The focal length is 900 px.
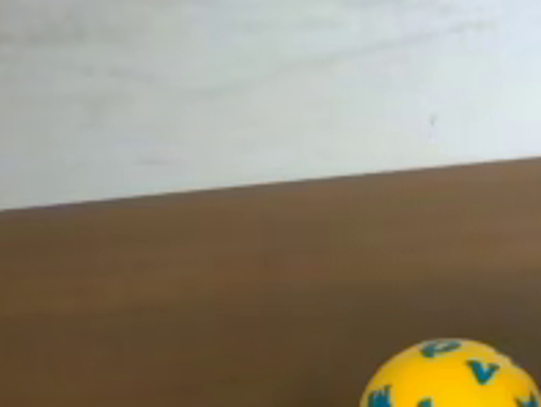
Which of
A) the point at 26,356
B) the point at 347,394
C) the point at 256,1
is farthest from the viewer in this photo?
the point at 256,1

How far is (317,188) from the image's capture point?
63.7 centimetres

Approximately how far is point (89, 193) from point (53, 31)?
0.382 ft

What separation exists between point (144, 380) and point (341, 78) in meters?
0.28

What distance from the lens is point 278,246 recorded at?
1.838ft

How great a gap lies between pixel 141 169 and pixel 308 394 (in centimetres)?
27.3

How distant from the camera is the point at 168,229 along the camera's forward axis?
1.942ft

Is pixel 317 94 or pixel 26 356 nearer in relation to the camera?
pixel 26 356

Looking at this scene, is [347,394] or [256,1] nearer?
[347,394]

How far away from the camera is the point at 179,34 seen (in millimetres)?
609

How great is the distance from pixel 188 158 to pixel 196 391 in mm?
249

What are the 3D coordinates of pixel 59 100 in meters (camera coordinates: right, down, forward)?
(-0.147, -0.071, 0.616)

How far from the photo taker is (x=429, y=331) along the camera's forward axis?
46.2cm

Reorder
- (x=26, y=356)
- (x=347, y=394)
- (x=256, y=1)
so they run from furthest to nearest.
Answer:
1. (x=256, y=1)
2. (x=26, y=356)
3. (x=347, y=394)

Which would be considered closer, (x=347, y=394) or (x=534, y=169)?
(x=347, y=394)

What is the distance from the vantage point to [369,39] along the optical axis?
62.3cm

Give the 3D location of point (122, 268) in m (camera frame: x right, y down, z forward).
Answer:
(-0.093, 0.040, 0.546)

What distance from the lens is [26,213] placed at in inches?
24.86

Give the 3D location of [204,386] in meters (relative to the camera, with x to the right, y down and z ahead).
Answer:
(-0.033, 0.089, 0.428)

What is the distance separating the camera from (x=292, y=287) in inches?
20.16

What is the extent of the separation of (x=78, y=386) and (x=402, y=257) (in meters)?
0.21

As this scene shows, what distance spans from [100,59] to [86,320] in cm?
20.2

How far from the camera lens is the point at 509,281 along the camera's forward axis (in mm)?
501
